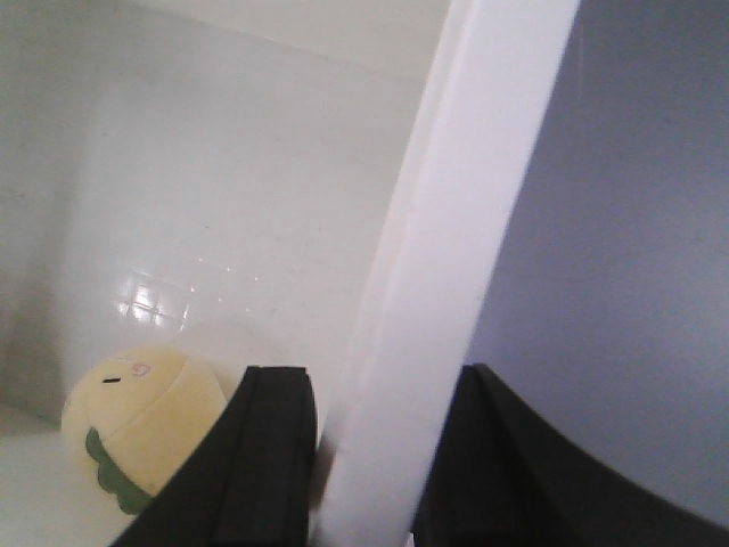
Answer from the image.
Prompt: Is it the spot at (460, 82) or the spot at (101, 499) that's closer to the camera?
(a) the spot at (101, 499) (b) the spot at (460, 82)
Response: (b) the spot at (460, 82)

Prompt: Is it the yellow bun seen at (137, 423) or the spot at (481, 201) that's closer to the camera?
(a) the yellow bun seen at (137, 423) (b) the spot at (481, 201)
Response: (b) the spot at (481, 201)

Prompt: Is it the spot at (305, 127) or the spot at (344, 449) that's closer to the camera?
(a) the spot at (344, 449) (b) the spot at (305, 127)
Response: (a) the spot at (344, 449)

